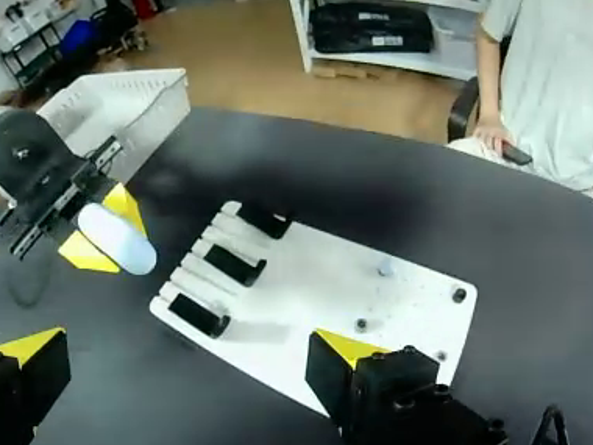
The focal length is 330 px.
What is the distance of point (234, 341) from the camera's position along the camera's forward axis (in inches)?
11.27

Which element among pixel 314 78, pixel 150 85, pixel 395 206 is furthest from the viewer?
pixel 314 78

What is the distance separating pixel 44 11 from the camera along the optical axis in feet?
7.817

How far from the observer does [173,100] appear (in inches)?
19.15

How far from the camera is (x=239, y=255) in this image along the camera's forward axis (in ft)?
1.122

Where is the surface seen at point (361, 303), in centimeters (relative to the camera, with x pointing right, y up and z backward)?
(6.2, -7.3, -29.6)

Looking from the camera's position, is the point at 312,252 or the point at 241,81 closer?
the point at 312,252

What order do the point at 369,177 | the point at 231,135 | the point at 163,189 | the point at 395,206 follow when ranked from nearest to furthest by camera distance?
the point at 395,206
the point at 369,177
the point at 163,189
the point at 231,135

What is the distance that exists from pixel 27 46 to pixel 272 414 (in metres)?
4.208

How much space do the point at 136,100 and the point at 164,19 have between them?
3.886 m

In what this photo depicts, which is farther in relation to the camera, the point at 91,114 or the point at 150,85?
the point at 91,114

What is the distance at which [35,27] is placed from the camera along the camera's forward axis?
228.1 centimetres

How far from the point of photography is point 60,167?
22.0cm

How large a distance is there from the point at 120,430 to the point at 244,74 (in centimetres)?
222.9

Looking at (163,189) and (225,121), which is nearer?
(163,189)

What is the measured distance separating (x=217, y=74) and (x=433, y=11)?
155.0cm

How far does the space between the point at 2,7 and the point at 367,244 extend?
441.5 centimetres

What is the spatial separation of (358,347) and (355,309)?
205 millimetres

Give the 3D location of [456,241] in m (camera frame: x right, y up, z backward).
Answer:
(0.177, -0.020, -0.329)

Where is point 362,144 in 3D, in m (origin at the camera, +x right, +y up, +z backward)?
(0.093, 0.102, -0.434)

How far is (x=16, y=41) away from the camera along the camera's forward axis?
212.6 cm

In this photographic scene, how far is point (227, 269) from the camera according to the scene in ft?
1.028

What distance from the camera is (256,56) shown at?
223.1 centimetres
